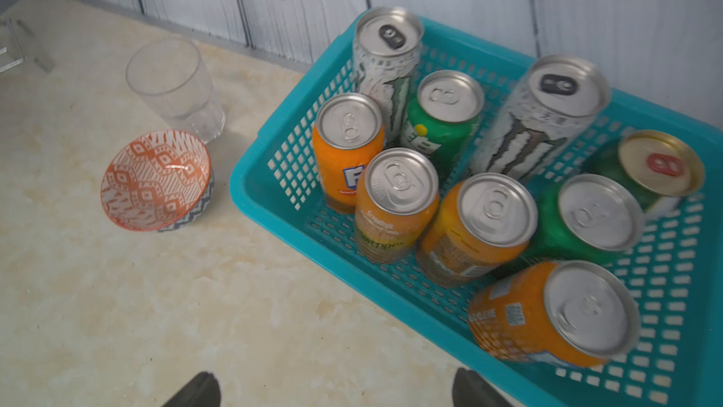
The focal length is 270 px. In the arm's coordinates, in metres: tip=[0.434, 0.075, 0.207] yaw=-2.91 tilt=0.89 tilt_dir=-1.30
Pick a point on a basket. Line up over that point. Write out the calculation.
Basket: pixel (247, 190)
Spot straight below the gripper: (346, 359)
Gap right in the image ≈ -0.082 m
Gap up in the image ≈ 0.121 m
Image right, in the arm's axes = (cos(yaw), sin(yaw)) = (cos(-2.91), sin(-2.91)) = (-0.973, -0.230)
Image up, in the arm's axes = (-sin(yaw), cos(yaw)) = (0.230, -0.973)
Move = gap right × image right + gap up × image up = -0.082 × (-0.973, -0.230) + 0.121 × (0.230, -0.973) = (0.108, -0.099) m
New position = tip + move = (0.434, 0.075) + (0.108, -0.099) = (0.542, -0.024) m
Length of the move = √(0.108² + (-0.099)²) = 0.147 m
Lined up before the move (within 0.02 m)? 0.147 ≥ 0.02, so no
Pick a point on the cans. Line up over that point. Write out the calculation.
Cans: pixel (400, 196)
Spot straight below the gripper: (346, 359)
Gap right in the image ≈ 0.042 m
Gap up in the image ≈ 0.106 m
Image right, in the arm's axes = (cos(yaw), sin(yaw)) = (cos(-2.91), sin(-2.91)) = (-0.973, -0.230)
Image up, in the arm's axes = (-sin(yaw), cos(yaw)) = (0.230, -0.973)
Move = gap right × image right + gap up × image up = 0.042 × (-0.973, -0.230) + 0.106 × (0.230, -0.973) = (-0.016, -0.113) m
New position = tip + move = (0.434, 0.075) + (-0.016, -0.113) = (0.418, -0.038) m
Length of the move = √((-0.016)² + (-0.113)²) = 0.114 m
Lined up before the move (within 0.02 m)? 0.114 ≥ 0.02, so no
